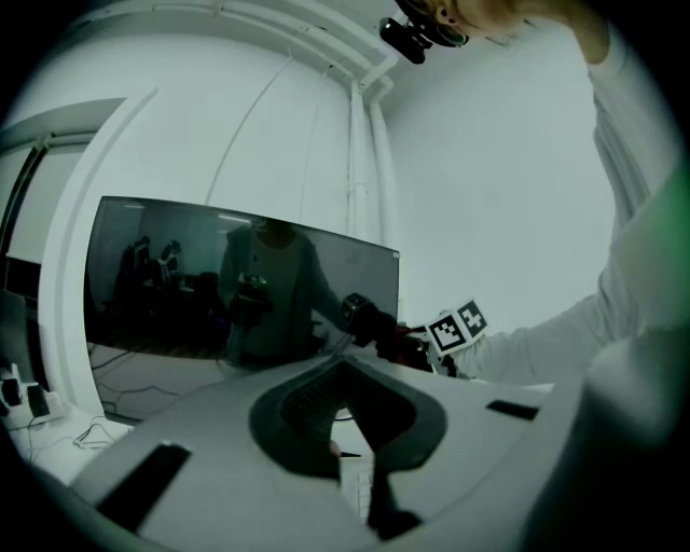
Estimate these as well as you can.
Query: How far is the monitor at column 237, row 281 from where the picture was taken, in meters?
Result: approx. 0.208 meters
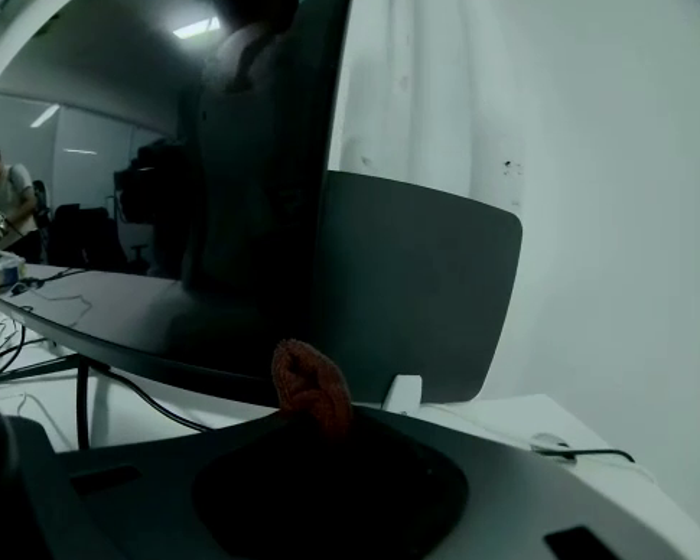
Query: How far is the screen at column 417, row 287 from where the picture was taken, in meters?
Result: approx. 0.205 meters
